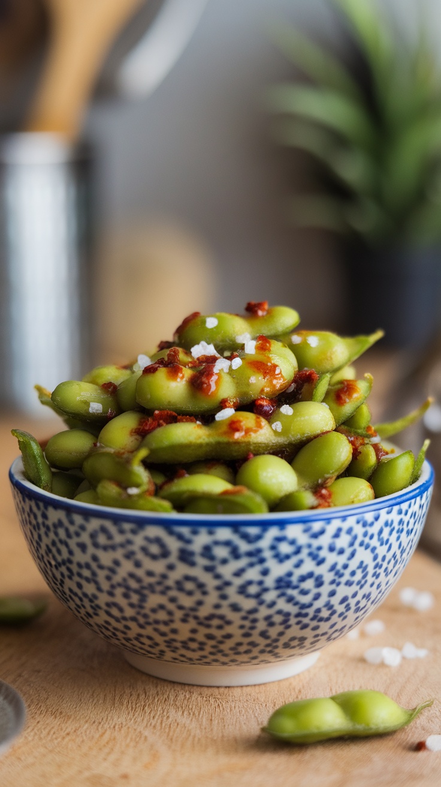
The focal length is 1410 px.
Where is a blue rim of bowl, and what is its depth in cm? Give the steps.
Position in the image: (220, 519)
Edges: (12, 484), (421, 494)
Size in the image = √((421 - 12)² + (494 - 484)²) = 409 px
Real size ≈ 12.0 cm
Depth = focal length × real size / size in the image = 1410 × 12.0 / 409 = 41.4 cm
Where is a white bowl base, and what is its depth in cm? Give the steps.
Position in the image: (221, 671)
Edges: (128, 662), (314, 663)
Size in the image = √((314 - 128)² + (663 - 662)²) = 186 px
Real size ≈ 6.0 cm
Depth = focal length × real size / size in the image = 1410 × 6.0 / 186 = 45.5 cm
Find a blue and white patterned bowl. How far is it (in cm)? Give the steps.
Position in the image: (220, 578)
Edges: (44, 575), (396, 578)
Size in the image = √((396 - 44)² + (578 - 575)²) = 352 px
Real size ≈ 10.5 cm
Depth = focal length × real size / size in the image = 1410 × 10.5 / 352 = 42.1 cm
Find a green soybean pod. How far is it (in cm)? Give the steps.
Position in the image: (340, 717)
Edges: (264, 728), (431, 704)
Size in the image = √((431 - 264)² + (728 - 704)²) = 169 px
Real size ≈ 5.0 cm
Depth = focal length × real size / size in the image = 1410 × 5.0 / 169 = 41.7 cm
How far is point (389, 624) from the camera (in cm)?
51.5
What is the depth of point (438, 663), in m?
0.479
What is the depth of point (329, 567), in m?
0.418
